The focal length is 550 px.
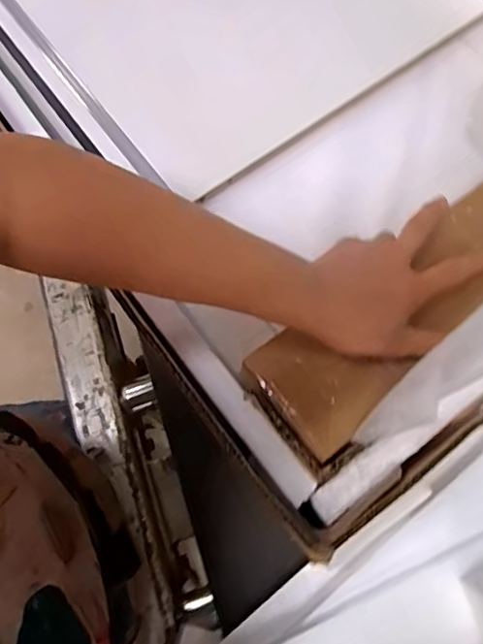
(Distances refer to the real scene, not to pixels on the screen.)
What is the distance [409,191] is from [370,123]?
0.259 feet

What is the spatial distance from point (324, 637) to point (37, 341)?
125.4 centimetres

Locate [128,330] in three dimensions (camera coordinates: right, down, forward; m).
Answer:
(-0.148, 0.003, 0.753)

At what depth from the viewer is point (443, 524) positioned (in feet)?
1.576

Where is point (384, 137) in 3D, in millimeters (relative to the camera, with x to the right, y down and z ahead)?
(146, -191, 537)

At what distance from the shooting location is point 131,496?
54.0 centimetres

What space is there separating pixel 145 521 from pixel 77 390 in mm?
144

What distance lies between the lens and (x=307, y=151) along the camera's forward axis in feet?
1.765

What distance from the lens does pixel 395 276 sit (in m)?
0.383

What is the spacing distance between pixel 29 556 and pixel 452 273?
31.2 cm

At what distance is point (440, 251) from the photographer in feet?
1.318

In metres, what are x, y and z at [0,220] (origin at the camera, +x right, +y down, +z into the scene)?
(-0.110, -0.049, 0.256)

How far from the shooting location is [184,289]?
323 millimetres

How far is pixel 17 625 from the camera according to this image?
0.803 feet

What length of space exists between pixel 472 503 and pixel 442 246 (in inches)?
9.10

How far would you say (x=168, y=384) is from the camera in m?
0.562

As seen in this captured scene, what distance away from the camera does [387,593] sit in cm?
45.8
